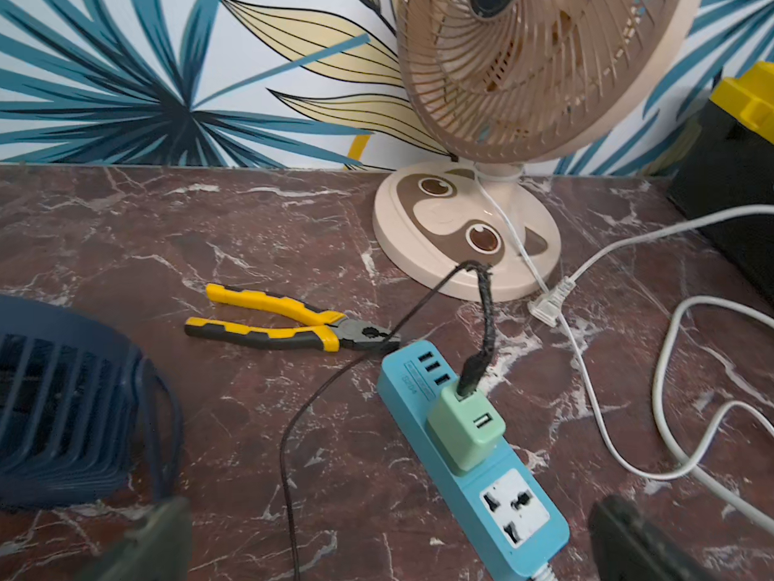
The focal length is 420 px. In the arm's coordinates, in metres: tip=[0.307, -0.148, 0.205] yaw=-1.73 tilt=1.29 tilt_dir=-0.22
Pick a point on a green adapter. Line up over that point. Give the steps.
Green adapter: pixel (466, 424)
Spot straight below the gripper: below the picture
Gap right in the picture ≈ 0.069 m
Gap up in the picture ≈ 0.088 m
Picture right, in the arm's axes = (cos(yaw), sin(yaw)) = (cos(-1.73), sin(-1.73)) = (-0.159, -0.987)
Picture up, in the arm's axes = (-sin(yaw), cos(yaw)) = (0.987, -0.159)
Move = gap right × picture right + gap up × picture up = 0.069 × (-0.159, -0.987) + 0.088 × (0.987, -0.159) = (0.076, -0.082) m
Goal = tip + move = (0.307, -0.148) + (0.076, -0.082) = (0.383, -0.230) m
Distance to move = √(0.076² + (-0.082)²) = 0.112 m
Lined up before the move (within 0.02 m)? 0.112 ≥ 0.02, so no
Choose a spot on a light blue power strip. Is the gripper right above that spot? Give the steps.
Light blue power strip: pixel (515, 535)
Spot straight below the gripper: below the picture
Gap right in the picture ≈ 0.110 m
Gap up in the picture ≈ 0.049 m
Picture right, in the arm's axes = (cos(yaw), sin(yaw)) = (cos(-1.73), sin(-1.73)) = (-0.159, -0.987)
Picture up, in the arm's axes = (-sin(yaw), cos(yaw)) = (0.987, -0.159)
Move = gap right × picture right + gap up × picture up = 0.110 × (-0.159, -0.987) + 0.049 × (0.987, -0.159) = (0.031, -0.116) m
Goal = tip + move = (0.307, -0.148) + (0.031, -0.116) = (0.338, -0.264) m
Distance to move = √(0.031² + (-0.116)²) = 0.120 m
Lined up (within 0.02 m)? 0.120 ≥ 0.02, so no
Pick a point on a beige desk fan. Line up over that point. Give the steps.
Beige desk fan: pixel (548, 2)
Spot straight below the gripper: below the picture
Gap right in the picture ≈ 0.109 m
Gap up in the picture ≈ 0.308 m
Picture right, in the arm's axes = (cos(yaw), sin(yaw)) = (cos(-1.73), sin(-1.73)) = (-0.159, -0.987)
Picture up, in the arm's axes = (-sin(yaw), cos(yaw)) = (0.987, -0.159)
Move = gap right × picture right + gap up × picture up = 0.109 × (-0.159, -0.987) + 0.308 × (0.987, -0.159) = (0.287, -0.157) m
Goal = tip + move = (0.307, -0.148) + (0.287, -0.157) = (0.594, -0.305) m
Distance to move = √(0.287² + (-0.157)²) = 0.327 m
Lined up before the move (within 0.02 m)? 0.327 ≥ 0.02, so no
